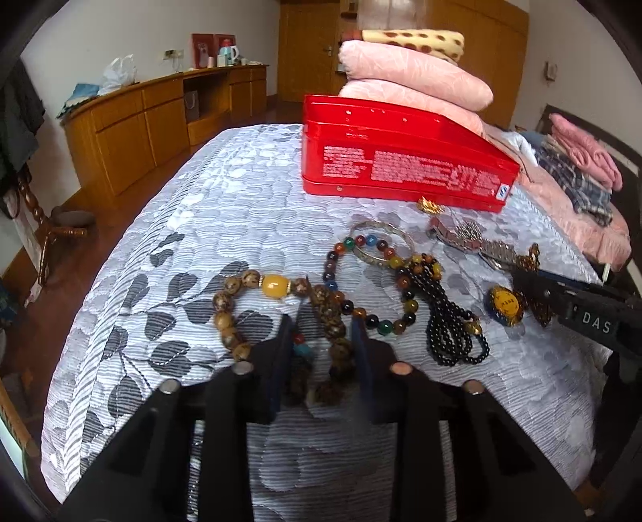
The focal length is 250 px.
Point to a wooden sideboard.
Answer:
[141,117]

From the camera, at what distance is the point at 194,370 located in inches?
3.91

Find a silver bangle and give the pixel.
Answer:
[381,241]

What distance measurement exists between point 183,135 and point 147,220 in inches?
67.46

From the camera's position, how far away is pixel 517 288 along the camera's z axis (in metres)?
0.146

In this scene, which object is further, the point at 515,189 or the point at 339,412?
the point at 515,189

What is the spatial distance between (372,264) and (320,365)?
78 millimetres

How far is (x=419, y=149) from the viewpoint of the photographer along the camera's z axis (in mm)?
188

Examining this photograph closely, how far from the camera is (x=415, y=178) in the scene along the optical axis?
8.23 inches

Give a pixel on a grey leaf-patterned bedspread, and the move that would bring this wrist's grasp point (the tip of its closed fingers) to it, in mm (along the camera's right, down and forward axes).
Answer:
(201, 225), offset (-96, -65, 47)

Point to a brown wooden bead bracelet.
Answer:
(249, 305)

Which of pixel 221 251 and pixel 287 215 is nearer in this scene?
pixel 221 251

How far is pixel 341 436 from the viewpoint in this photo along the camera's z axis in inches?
3.38

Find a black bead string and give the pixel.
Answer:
(450, 321)

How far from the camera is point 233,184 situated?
22.7 cm

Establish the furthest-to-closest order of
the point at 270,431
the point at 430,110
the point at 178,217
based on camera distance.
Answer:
the point at 430,110 → the point at 178,217 → the point at 270,431

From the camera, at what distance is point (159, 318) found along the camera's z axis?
0.116 meters

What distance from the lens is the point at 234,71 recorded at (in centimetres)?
162.1

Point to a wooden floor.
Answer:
[60,289]

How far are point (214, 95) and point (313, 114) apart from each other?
2090 mm

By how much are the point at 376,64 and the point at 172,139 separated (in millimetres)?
1374

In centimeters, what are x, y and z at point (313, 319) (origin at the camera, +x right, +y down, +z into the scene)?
(-0.5, 2.9, 12.8)

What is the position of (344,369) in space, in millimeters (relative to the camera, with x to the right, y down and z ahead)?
(10, 48, 106)
